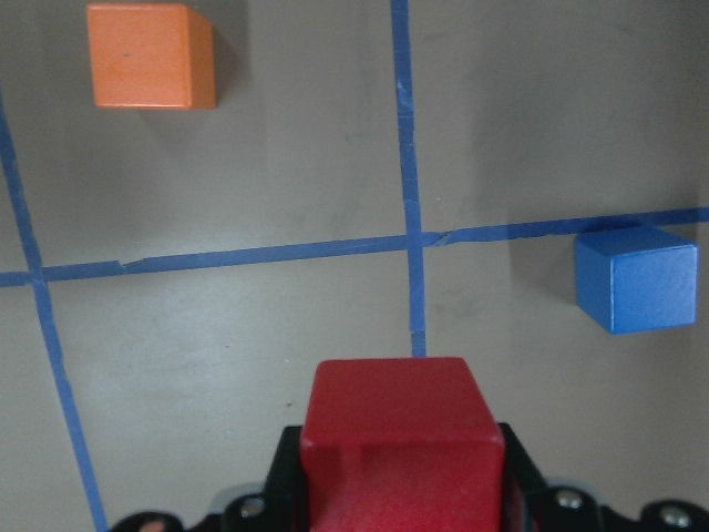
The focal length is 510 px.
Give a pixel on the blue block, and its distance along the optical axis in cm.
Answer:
(636,277), 28.3 cm

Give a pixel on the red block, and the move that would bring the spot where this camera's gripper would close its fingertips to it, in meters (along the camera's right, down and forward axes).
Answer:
(401, 441), offset (-0.001, -0.017, -0.036)

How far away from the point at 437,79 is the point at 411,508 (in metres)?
0.24

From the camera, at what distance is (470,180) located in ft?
1.04

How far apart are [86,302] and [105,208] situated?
0.213 ft

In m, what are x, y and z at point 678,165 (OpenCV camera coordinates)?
(0.196, -0.060, 0.316)

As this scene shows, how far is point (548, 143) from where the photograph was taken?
1.021 feet

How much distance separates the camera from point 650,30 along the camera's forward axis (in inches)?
11.60

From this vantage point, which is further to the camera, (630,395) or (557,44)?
(630,395)

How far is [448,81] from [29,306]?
0.996ft

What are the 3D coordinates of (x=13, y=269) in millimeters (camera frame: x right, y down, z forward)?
(-224, 5, 329)

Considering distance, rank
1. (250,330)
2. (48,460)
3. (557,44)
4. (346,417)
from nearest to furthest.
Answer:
(346,417) < (557,44) < (250,330) < (48,460)

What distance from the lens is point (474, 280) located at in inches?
13.16

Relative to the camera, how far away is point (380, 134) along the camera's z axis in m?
0.31

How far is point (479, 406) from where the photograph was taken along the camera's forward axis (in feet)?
0.45

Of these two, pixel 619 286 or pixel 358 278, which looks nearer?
pixel 619 286

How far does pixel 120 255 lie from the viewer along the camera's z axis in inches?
12.88

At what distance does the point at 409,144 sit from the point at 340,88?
5.2cm

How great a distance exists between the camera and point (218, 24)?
0.29 metres
